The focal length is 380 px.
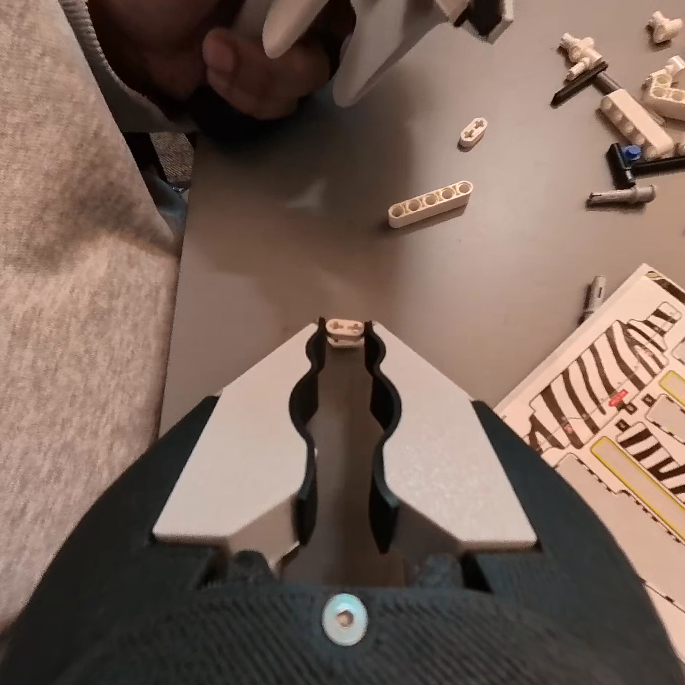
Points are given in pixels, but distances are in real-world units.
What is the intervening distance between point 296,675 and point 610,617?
4.4 cm

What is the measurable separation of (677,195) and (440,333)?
0.122 meters

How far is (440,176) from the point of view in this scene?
184 millimetres

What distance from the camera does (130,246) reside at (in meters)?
0.178

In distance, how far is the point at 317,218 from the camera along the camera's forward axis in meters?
0.185

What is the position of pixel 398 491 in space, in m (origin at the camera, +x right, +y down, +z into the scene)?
(0.011, 0.028, 0.070)

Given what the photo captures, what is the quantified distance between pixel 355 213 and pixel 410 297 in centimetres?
5.1

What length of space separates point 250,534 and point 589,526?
5.9 centimetres

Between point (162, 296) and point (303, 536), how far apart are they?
0.146 m

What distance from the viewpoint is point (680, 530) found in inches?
4.97

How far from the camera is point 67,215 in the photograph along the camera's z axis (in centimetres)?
15.6

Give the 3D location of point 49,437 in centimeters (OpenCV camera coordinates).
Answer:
(-11.4, 3.7, 14.7)

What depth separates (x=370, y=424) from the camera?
0.152 m

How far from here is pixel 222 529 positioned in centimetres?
6.4

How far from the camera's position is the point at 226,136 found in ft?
0.665

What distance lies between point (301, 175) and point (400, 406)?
146 millimetres

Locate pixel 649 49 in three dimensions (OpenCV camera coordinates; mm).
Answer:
(153, -146, 193)

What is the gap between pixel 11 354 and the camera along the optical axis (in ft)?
0.465
